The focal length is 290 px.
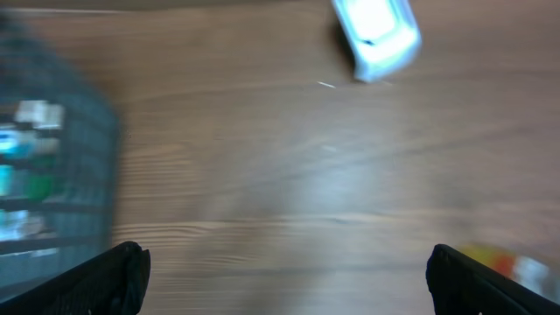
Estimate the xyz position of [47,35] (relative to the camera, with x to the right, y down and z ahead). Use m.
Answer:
(-0.422, -0.223, 0.510)

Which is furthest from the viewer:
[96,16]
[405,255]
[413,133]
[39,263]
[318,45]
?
[96,16]

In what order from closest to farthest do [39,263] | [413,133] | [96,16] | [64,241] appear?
1. [39,263]
2. [64,241]
3. [413,133]
4. [96,16]

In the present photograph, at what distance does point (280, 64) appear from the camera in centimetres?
47.6

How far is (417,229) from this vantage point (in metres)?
0.411

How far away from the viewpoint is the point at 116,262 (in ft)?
0.275

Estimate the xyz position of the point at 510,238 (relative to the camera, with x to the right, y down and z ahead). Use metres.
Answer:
(0.329, 0.115, 0.403)

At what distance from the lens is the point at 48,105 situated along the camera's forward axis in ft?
0.930

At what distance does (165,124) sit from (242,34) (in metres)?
0.203

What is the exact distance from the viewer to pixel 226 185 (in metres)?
0.436

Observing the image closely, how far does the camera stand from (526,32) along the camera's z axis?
18.50 inches

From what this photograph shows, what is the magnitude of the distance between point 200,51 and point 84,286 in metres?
0.479

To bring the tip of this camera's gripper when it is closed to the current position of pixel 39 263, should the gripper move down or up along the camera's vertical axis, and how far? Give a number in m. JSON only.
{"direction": "down", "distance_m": 0.069}

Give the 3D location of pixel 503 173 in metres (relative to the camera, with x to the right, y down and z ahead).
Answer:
(0.334, 0.023, 0.422)

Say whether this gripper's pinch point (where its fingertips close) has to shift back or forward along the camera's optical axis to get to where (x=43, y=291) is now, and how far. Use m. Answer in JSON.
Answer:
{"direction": "back", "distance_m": 0.031}

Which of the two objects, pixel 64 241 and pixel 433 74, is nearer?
pixel 64 241

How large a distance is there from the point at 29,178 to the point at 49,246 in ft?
0.249

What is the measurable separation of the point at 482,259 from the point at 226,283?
366mm

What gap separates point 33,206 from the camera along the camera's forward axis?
10.35 inches

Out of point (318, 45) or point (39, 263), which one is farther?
point (318, 45)

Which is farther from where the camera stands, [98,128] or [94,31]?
[94,31]

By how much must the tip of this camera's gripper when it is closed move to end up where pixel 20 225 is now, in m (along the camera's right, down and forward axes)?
(-0.229, 0.026, 0.154)

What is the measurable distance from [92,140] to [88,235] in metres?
0.119

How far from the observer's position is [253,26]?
1.623 feet

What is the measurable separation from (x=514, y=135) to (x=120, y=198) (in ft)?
2.023

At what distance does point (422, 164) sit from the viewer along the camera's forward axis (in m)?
0.430

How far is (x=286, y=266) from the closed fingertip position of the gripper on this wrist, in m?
0.335
